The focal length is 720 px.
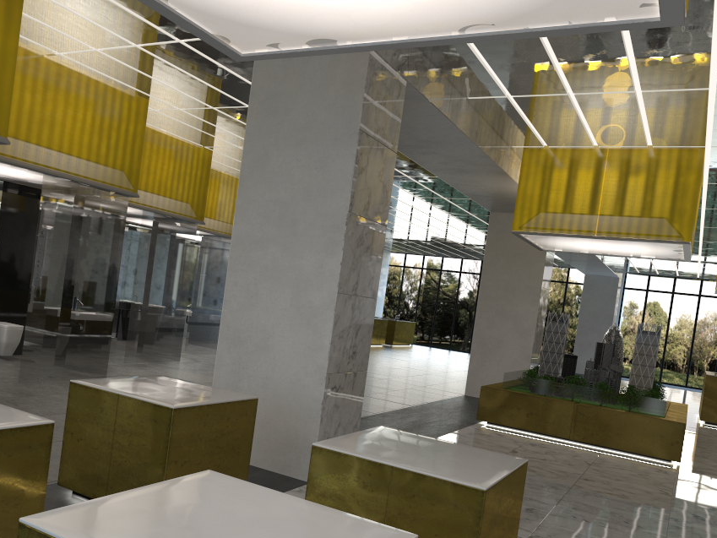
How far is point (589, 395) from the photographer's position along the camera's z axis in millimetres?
16148

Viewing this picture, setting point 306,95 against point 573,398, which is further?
point 573,398

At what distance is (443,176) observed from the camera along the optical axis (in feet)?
57.0

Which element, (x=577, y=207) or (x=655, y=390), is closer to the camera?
(x=577, y=207)

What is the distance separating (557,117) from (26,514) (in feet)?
38.2

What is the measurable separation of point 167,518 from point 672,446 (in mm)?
13846

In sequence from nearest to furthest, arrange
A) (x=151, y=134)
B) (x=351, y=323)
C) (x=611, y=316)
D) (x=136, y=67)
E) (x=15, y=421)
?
(x=15, y=421), (x=351, y=323), (x=136, y=67), (x=151, y=134), (x=611, y=316)

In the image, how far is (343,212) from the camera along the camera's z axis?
357 inches

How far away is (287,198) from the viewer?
9.37 m

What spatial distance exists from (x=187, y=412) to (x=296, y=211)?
3683mm

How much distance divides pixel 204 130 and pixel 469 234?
1904cm

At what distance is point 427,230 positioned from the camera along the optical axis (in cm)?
3461

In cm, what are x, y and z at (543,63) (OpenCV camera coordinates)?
(246, -283, 1107)

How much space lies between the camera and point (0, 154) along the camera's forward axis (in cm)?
1111

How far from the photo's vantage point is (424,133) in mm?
13367

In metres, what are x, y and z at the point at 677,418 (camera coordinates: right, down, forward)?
(6.05, 2.97, 16.00)

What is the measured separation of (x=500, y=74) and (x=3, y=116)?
7.29 m

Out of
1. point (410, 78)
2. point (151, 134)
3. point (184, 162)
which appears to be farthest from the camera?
point (184, 162)

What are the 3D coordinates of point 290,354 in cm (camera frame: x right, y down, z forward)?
(-85, 108, 915)

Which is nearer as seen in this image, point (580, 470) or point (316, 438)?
point (316, 438)

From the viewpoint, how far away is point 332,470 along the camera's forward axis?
554 centimetres

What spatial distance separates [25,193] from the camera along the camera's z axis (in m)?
15.3

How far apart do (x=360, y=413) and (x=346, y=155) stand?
3524mm
